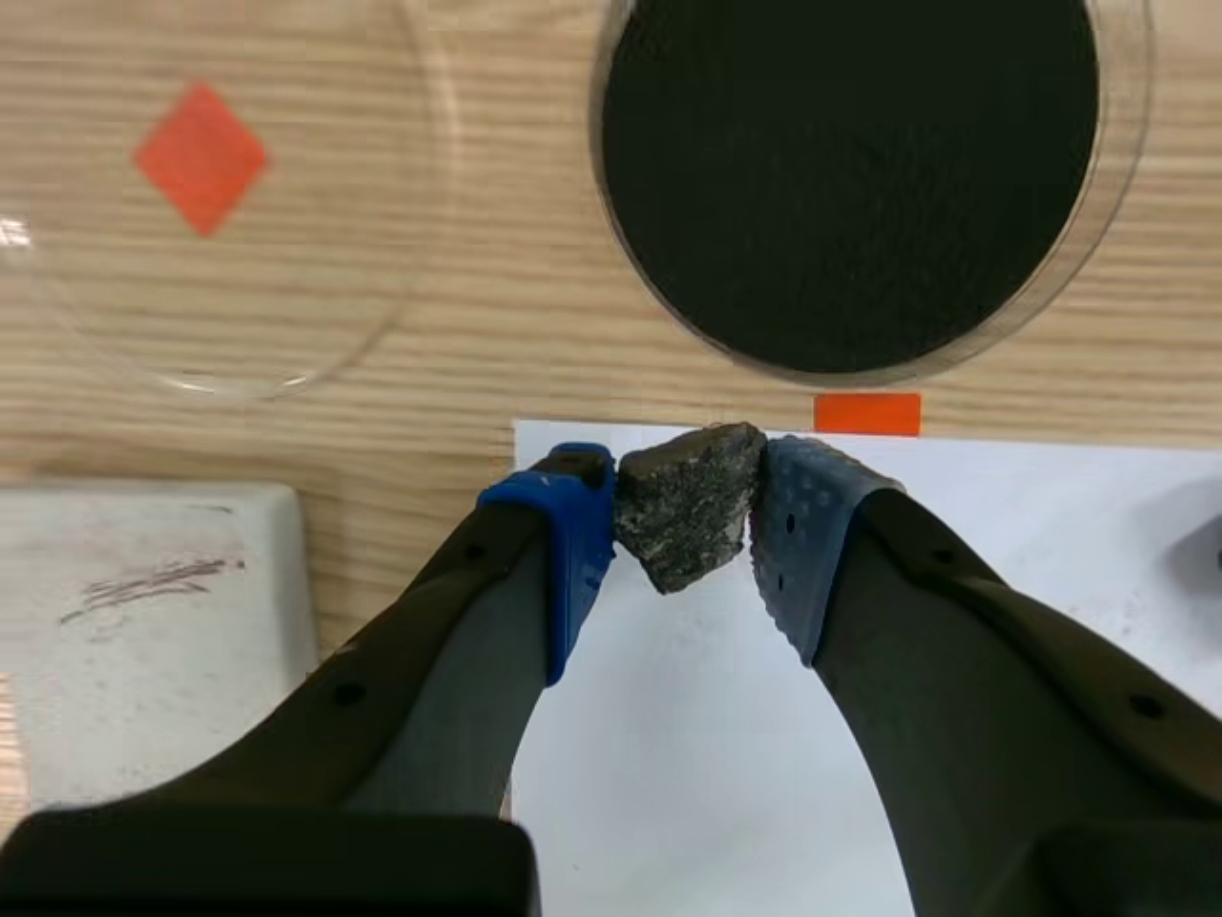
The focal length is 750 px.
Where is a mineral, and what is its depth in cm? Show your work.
Pixel: (688, 505)
Edges: (614, 534), (756, 487)
Apparent size = √((756 - 614)² + (534 - 487)²) = 150 px
Real size ≈ 2.9 cm
Distance = focal length · real size / apparent size = 750 · 2.9 / 150 = 14.5 cm
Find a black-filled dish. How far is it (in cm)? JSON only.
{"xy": [1119, 170], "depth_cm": 13.1}
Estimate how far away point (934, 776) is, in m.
0.097
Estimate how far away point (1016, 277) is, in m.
0.132
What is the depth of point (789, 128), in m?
0.129
